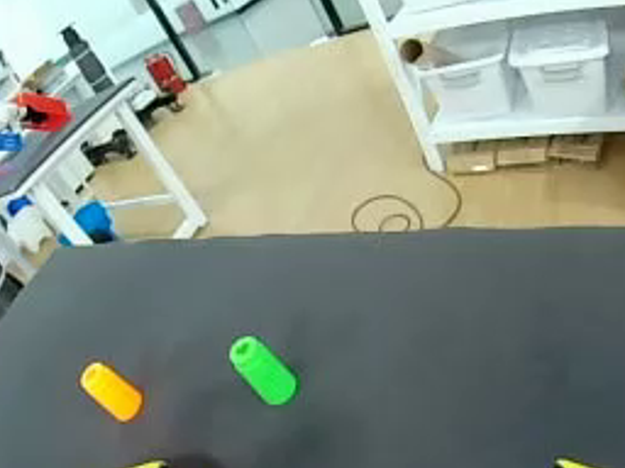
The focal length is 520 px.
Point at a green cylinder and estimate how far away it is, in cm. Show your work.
Pixel: (252, 357)
Edges: (234, 343), (290, 398)
Size in pixels = √((290 - 234)² + (398 - 343)²) = 78 px
Physical size ≈ 5.7 cm
Depth = focal length · physical size / size in pixels = 520 · 5.7 / 78 = 38.0 cm
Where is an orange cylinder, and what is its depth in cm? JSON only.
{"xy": [106, 386], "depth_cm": 41.0}
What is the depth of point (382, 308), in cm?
40.4
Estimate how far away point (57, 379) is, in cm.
51.8
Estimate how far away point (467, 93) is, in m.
1.637
